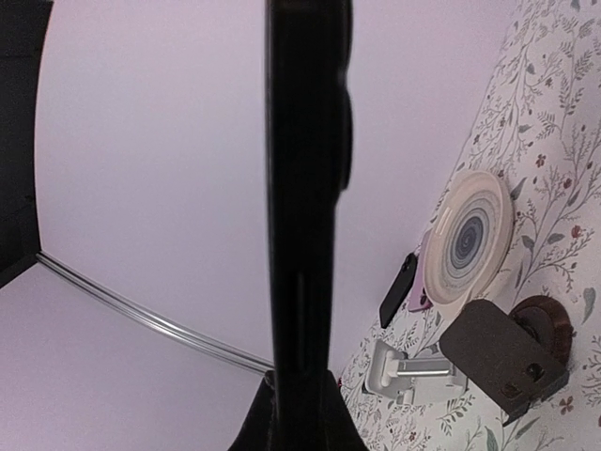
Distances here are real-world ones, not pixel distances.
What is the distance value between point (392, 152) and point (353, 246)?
0.636 ft

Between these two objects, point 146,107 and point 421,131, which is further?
point 146,107

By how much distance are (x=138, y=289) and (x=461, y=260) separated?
0.74 metres

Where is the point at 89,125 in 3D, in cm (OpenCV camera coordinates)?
(-47.0, -21.6, 59.9)

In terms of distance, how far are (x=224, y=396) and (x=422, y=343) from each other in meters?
0.47

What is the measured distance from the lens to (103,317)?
70.6 centimetres

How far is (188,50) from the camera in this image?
1.693ft

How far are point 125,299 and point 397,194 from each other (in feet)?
2.40

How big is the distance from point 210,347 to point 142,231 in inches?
13.04

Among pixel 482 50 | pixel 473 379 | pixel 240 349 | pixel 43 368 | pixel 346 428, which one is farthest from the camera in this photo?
pixel 240 349

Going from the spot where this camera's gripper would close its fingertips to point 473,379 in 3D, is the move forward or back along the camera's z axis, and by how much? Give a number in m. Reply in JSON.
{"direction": "forward", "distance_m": 0.119}

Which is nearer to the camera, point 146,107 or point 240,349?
point 146,107

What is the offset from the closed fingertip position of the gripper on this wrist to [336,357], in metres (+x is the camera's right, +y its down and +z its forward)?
(0.094, 0.277, 0.630)

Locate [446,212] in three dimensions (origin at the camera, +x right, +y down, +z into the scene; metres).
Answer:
(0.228, -0.013, 0.455)

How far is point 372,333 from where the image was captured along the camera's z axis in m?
0.64

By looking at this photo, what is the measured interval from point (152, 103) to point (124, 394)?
0.61 m

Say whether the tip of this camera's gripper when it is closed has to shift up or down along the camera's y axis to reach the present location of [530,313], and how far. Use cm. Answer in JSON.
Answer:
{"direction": "down", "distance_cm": 2.8}

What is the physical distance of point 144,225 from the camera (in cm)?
67.0

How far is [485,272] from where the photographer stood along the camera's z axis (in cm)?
30.3

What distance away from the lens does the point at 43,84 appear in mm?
575

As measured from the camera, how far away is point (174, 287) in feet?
2.36

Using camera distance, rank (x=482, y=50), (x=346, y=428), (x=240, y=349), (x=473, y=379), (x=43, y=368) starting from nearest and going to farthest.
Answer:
1. (x=346, y=428)
2. (x=473, y=379)
3. (x=482, y=50)
4. (x=43, y=368)
5. (x=240, y=349)

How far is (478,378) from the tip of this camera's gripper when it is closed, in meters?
0.20

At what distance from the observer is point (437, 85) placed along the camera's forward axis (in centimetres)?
47.6

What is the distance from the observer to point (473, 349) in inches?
8.23

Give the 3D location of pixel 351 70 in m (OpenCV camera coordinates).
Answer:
(0.091, -0.252, 0.493)

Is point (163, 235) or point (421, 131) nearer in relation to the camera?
point (421, 131)
